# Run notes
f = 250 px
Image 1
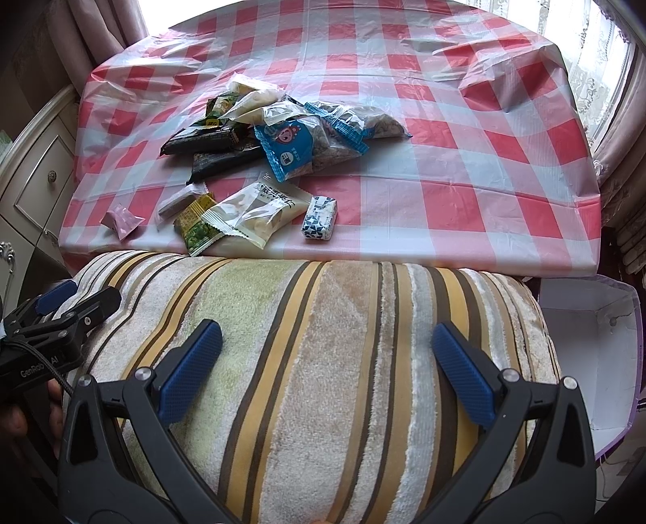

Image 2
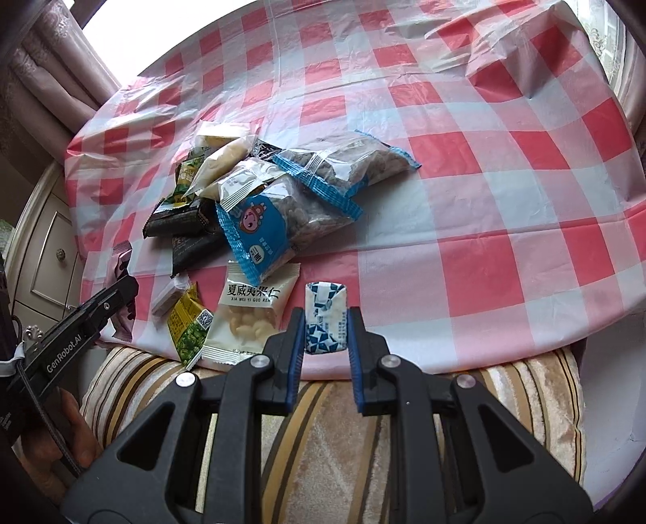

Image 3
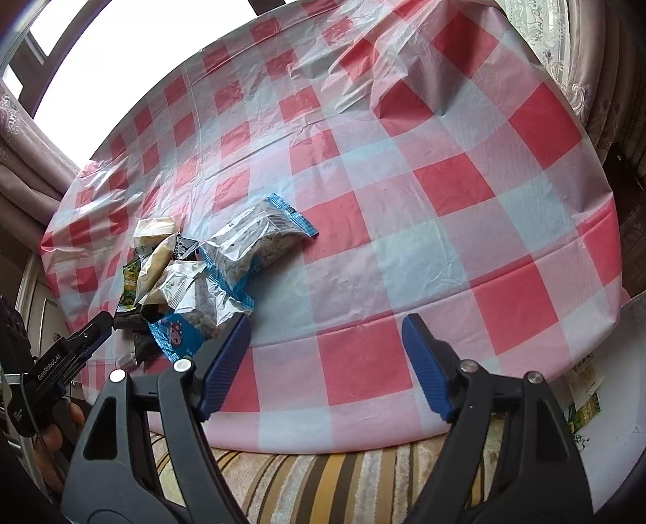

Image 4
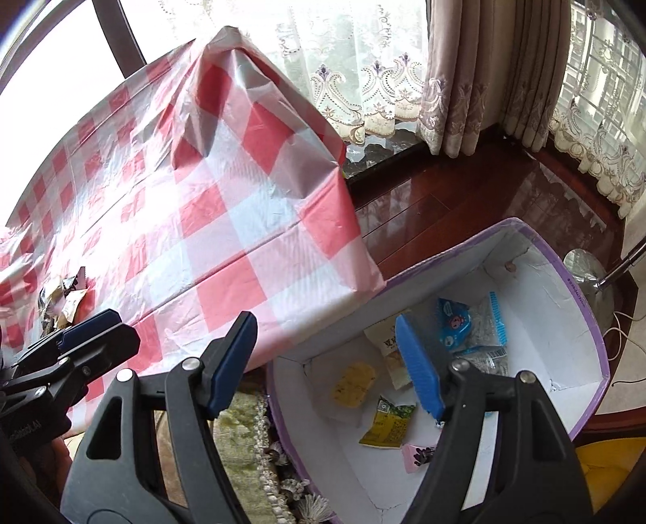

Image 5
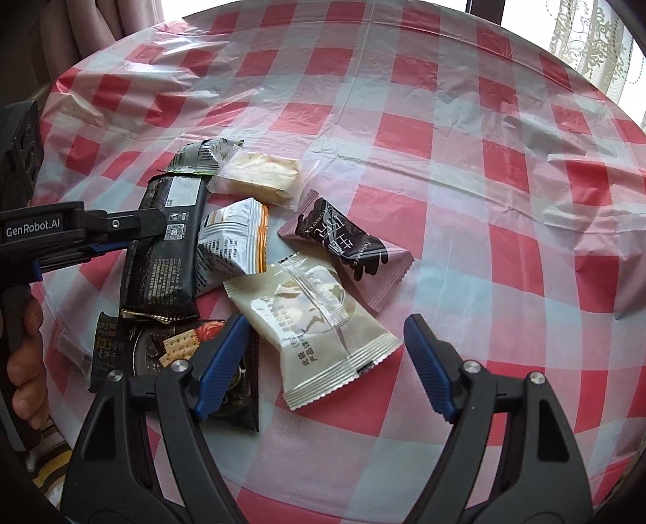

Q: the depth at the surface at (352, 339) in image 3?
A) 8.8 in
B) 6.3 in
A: B
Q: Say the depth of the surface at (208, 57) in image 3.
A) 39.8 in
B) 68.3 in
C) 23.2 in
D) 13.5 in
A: D
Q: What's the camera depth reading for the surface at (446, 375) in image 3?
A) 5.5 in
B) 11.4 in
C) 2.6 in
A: C
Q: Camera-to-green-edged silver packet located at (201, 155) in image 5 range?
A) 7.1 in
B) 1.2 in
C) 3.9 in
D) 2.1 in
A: A
